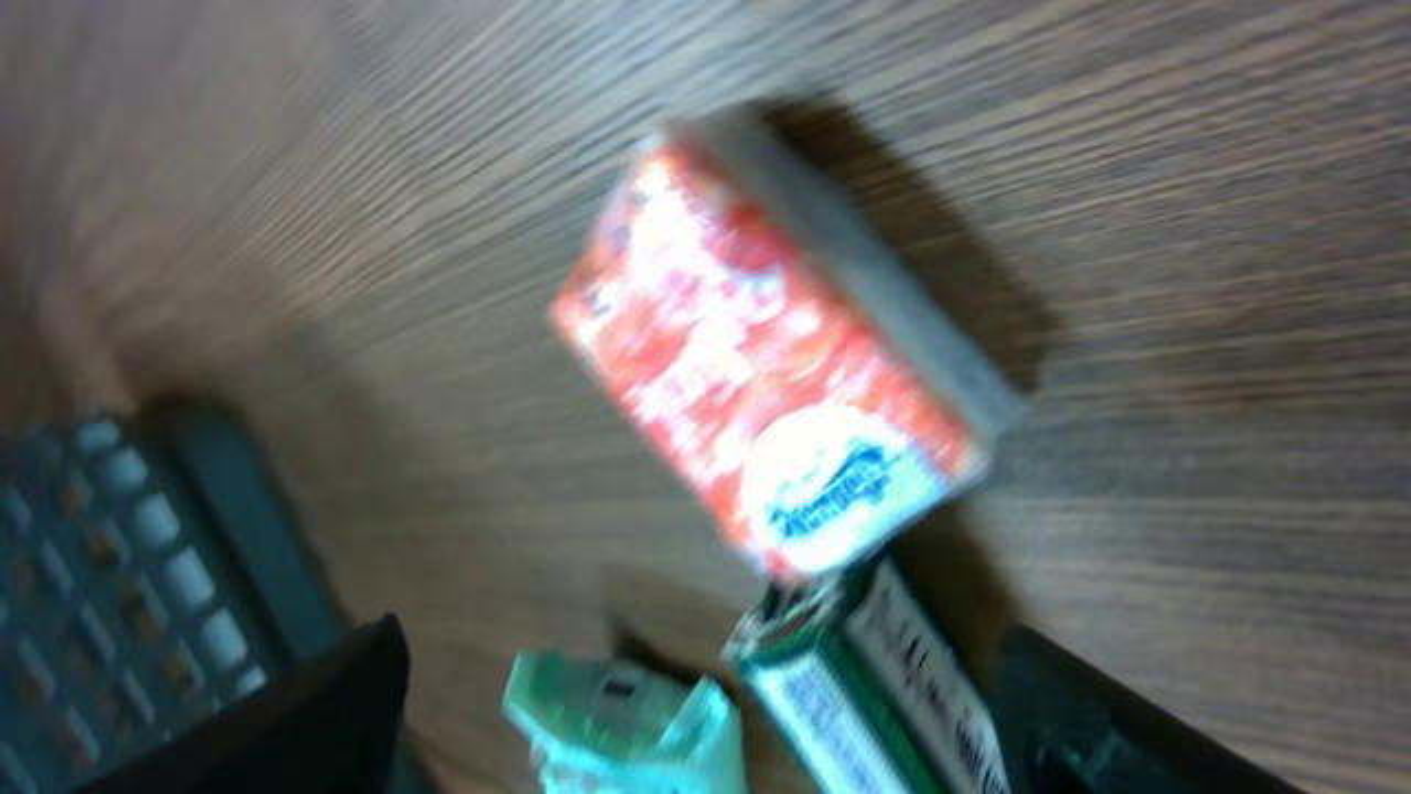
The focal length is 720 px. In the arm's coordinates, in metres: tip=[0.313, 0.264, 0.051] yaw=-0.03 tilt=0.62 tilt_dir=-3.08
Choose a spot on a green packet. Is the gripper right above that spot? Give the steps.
Green packet: pixel (633, 735)
Where the gripper would land: (829, 516)
Gap right in the picture ≈ -0.048 m
Gap up in the picture ≈ -0.093 m
Picture right, in the arm's axes = (cos(yaw), sin(yaw)) = (cos(-0.03), sin(-0.03)) = (1.000, -0.030)
Picture up, in the arm's axes = (-sin(yaw), cos(yaw)) = (0.030, 1.000)
Move = gap right × picture right + gap up × picture up = -0.048 × (1.000, -0.030) + (-0.093) × (0.030, 1.000) = (-0.051, -0.092) m
Goal = tip + move = (0.313, 0.264) + (-0.051, -0.092) = (0.262, 0.172) m
Length of the move = √((-0.051)² + (-0.092)²) = 0.105 m
Lined up (within 0.02 m)? 0.105 ≥ 0.02, so no
